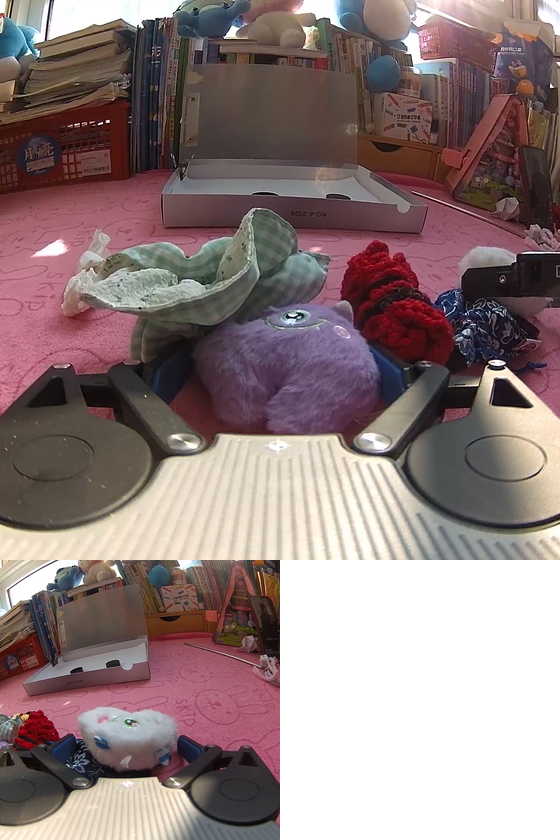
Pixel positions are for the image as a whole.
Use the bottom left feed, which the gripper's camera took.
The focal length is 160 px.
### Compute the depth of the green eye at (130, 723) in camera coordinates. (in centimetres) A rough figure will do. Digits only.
12

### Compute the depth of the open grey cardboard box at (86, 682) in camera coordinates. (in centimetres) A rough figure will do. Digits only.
30

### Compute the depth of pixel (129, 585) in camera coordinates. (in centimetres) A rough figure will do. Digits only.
43

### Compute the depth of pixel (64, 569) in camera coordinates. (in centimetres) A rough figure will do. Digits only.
45

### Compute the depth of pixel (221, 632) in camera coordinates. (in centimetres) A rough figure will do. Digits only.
39

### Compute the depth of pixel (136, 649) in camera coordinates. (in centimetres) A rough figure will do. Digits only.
45

